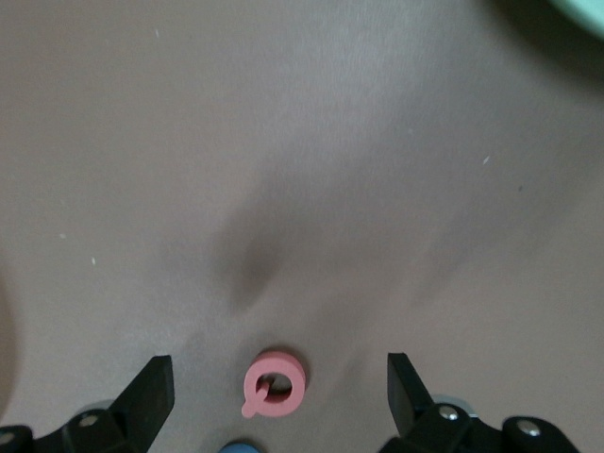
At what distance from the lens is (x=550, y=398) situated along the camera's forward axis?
0.641 ft

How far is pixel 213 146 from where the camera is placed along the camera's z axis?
18.2cm

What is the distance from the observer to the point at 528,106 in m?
0.177

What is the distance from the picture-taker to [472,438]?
0.097 metres

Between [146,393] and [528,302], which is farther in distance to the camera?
[528,302]

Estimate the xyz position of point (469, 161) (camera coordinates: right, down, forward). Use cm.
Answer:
(8.2, -3.3, 18.1)

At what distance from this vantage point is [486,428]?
0.103 metres

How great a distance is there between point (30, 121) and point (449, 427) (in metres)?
0.222

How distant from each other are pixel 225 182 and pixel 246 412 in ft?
0.402

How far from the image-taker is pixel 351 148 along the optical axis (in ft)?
0.595

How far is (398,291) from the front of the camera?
189 millimetres

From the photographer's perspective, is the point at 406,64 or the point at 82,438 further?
the point at 406,64

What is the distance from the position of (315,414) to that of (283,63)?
184mm

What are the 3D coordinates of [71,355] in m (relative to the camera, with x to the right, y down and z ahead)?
(-0.125, 0.068, 0.194)

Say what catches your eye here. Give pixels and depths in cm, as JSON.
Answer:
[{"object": "pink letter", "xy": [275, 383], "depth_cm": 19.7}]

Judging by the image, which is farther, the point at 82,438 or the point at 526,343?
the point at 526,343

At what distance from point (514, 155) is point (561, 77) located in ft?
0.136

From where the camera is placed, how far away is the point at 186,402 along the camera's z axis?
0.197 meters
